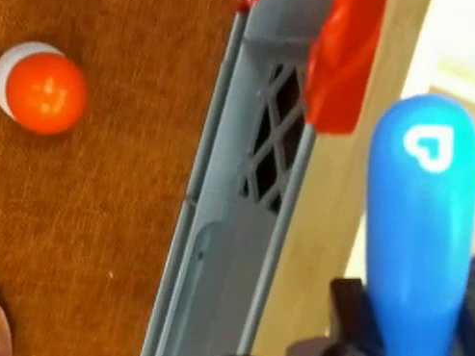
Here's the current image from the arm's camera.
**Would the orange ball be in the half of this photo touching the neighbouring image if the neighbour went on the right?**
No

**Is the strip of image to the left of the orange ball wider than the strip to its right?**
No

